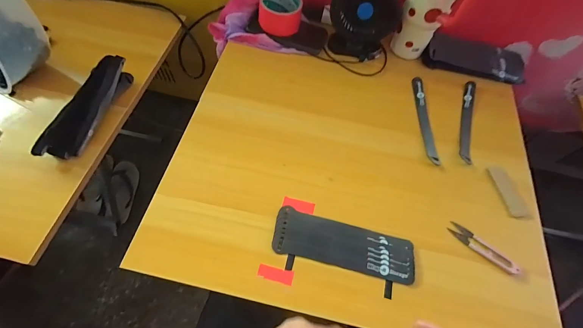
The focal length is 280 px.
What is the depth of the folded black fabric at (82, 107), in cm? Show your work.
Edge pixels: (124, 58), (50, 155)
Physical span ≈ 22.2 cm
Apparent span = sqrt((124 - 50)^2 + (155 - 58)^2) = 122 px
Depth = focal length * physical span / apparent span = 280 * 22.2 / 122 = 51.0 cm
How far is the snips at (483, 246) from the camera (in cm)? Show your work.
Edge pixels: (450, 222), (520, 272)
Physical span ≈ 12.6 cm
Apparent span = sqrt((520 - 450)^2 + (272 - 222)^2) = 86 px
Depth = focal length * physical span / apparent span = 280 * 12.6 / 86 = 41.0 cm
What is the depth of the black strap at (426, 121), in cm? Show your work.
Edge pixels: (415, 77), (434, 164)
Physical span ≈ 16.5 cm
Apparent span = sqrt((434 - 415)^2 + (164 - 77)^2) = 89 px
Depth = focal length * physical span / apparent span = 280 * 16.5 / 89 = 51.9 cm
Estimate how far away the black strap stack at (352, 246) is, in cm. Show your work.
Edge pixels: (274, 227), (414, 262)
Physical span ≈ 20.8 cm
Apparent span = sqrt((414 - 274)^2 + (262 - 227)^2) = 144 px
Depth = focal length * physical span / apparent span = 280 * 20.8 / 144 = 40.4 cm
